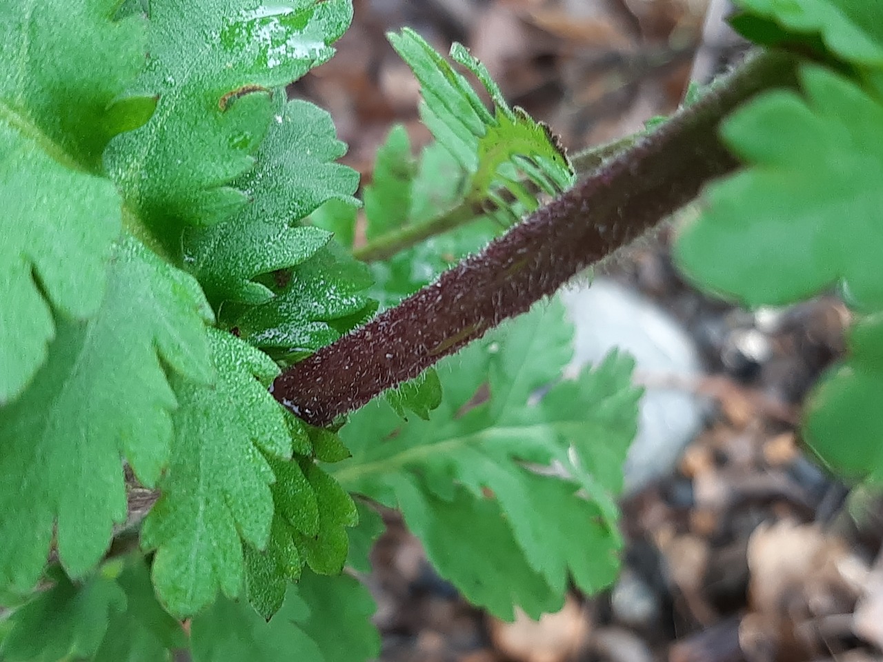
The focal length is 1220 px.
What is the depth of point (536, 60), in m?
0.292
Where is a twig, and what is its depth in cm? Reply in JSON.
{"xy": [532, 252], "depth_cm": 10.3}
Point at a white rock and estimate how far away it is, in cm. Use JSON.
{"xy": [652, 358], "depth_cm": 24.5}
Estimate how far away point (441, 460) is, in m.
0.142
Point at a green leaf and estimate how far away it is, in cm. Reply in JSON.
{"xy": [502, 463], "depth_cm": 14.1}
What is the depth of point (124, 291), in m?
0.103
